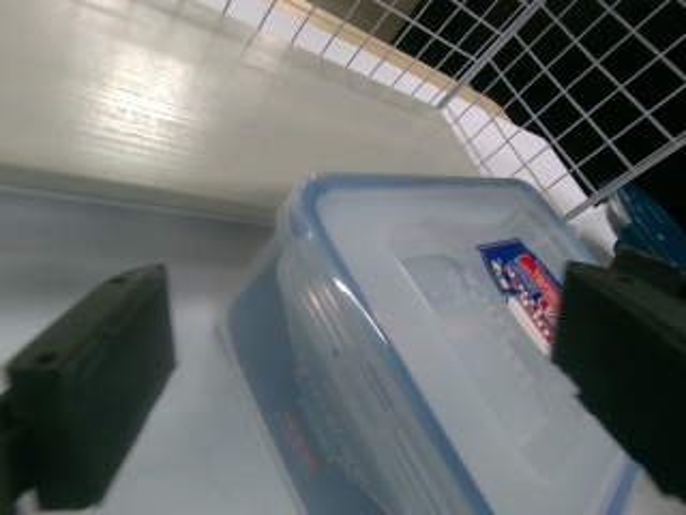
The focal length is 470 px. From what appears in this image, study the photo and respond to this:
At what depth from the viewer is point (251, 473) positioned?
14.7 cm

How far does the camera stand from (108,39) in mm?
201

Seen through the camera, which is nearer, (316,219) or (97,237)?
(316,219)

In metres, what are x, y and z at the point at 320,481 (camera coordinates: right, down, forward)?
(-0.007, 0.068, 0.141)

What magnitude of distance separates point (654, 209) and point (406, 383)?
461mm

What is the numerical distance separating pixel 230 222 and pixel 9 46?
0.344 ft

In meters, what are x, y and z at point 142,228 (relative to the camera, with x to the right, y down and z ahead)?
(-0.076, -0.011, 0.172)

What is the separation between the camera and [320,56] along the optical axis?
0.326 metres

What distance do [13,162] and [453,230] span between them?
0.150 m

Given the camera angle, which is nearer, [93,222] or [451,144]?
[93,222]

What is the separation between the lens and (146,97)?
196 mm

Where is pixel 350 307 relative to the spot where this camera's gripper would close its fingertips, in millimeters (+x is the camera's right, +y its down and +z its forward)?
(-2, 5, 2)

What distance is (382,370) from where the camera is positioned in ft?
0.364

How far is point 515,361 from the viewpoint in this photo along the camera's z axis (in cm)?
14.6

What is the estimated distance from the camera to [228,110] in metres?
0.226

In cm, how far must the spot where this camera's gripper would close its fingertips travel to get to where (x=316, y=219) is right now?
2.5

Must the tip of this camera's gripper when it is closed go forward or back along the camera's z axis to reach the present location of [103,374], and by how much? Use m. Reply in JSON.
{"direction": "back", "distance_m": 0.049}

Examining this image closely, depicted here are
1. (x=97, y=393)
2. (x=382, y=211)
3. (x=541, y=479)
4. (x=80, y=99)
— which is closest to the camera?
(x=97, y=393)

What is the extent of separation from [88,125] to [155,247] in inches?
2.06

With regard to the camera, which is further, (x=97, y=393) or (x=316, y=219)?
(x=316, y=219)

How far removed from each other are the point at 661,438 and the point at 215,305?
14.0 centimetres

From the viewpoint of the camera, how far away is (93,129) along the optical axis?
16.9 cm

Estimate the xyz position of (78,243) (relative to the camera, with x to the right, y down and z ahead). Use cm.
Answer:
(-9.0, -0.5, 15.3)

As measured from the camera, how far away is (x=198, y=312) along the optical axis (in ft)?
0.548

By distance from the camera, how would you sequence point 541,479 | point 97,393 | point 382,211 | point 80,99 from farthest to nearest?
1. point 80,99
2. point 382,211
3. point 541,479
4. point 97,393

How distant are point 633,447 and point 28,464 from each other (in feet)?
0.296

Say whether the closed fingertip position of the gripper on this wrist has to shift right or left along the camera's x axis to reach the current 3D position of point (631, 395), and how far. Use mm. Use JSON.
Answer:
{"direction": "right", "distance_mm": 43}
